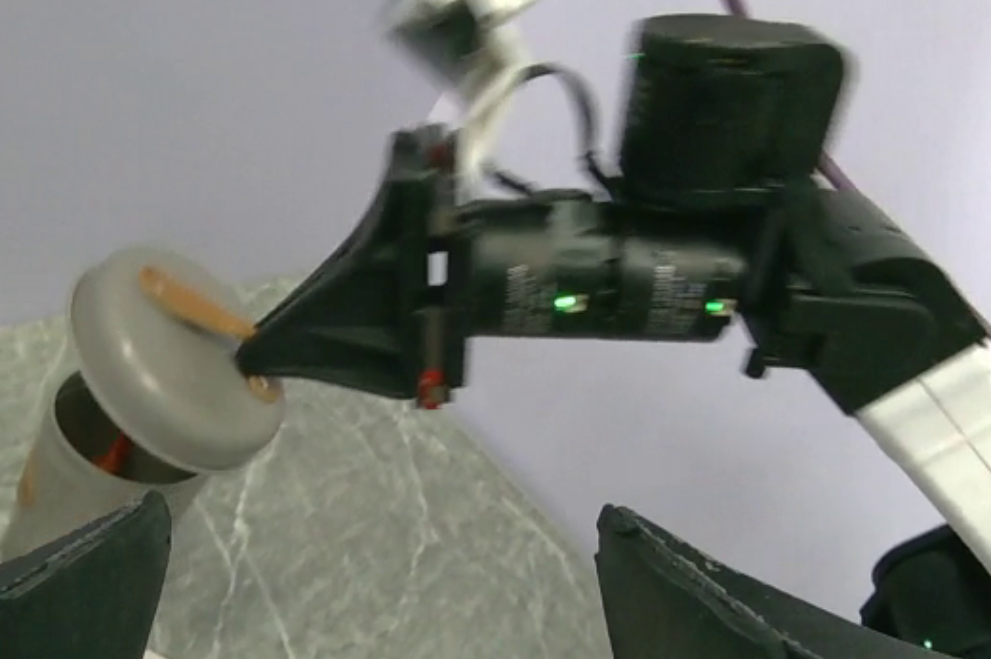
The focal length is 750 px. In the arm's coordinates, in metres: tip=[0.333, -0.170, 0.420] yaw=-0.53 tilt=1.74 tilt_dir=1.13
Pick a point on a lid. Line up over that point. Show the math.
Lid: at (172, 359)
Going straight down, the gripper lands: below the image
Error right in the image ≈ -0.050 m
Error up in the image ≈ 0.147 m
Image right, in the arm's axes = (cos(yaw), sin(yaw)) = (cos(-0.53), sin(-0.53)) = (0.863, -0.506)
Image up, in the arm's axes = (-sin(yaw), cos(yaw)) = (0.506, 0.863)
Move = error right × image right + error up × image up = -0.050 × (0.863, -0.506) + 0.147 × (0.506, 0.863) = (0.031, 0.152) m
Target = tip + move = (0.333, -0.170) + (0.031, 0.152) = (0.364, -0.018) m
Distance to move = √(0.031² + 0.152²) = 0.155 m
Already lined up (within 0.02 m)? 0.155 ≥ 0.02, so no
